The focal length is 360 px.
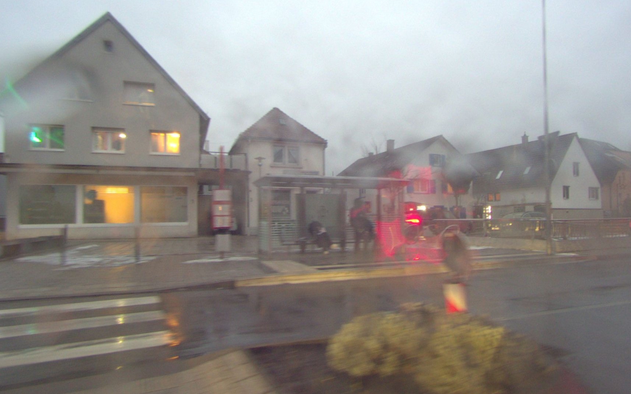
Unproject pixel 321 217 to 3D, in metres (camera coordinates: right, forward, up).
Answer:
(0.23, 12.76, -0.70)

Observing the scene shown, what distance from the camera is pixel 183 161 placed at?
22.0 m

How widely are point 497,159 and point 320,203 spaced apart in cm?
3976

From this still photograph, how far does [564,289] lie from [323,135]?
2066 cm

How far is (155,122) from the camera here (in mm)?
21639

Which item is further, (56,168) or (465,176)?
(465,176)

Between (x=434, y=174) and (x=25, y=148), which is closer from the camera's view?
(x=25, y=148)

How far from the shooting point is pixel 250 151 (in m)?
24.3

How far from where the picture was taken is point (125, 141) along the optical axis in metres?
21.1

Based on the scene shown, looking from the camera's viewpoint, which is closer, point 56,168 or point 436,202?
point 56,168

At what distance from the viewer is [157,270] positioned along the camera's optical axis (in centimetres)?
823

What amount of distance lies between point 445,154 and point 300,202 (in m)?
23.6

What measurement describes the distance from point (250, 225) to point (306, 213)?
12144 mm

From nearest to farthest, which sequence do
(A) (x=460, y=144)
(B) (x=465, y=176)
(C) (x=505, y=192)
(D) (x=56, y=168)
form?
(D) (x=56, y=168), (B) (x=465, y=176), (A) (x=460, y=144), (C) (x=505, y=192)

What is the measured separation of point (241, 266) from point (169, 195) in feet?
50.9

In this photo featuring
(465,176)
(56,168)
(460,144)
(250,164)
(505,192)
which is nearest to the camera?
(56,168)

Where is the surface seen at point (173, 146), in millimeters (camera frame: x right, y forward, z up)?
(-8757, 22286, 2998)

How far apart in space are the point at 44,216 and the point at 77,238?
2.01 metres

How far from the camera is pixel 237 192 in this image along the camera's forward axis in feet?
90.3

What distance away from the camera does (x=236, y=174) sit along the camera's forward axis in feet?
77.9

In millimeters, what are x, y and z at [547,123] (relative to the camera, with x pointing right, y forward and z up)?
(7185, 11454, 2201)

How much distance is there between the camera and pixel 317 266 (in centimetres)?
836

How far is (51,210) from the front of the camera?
65.4ft
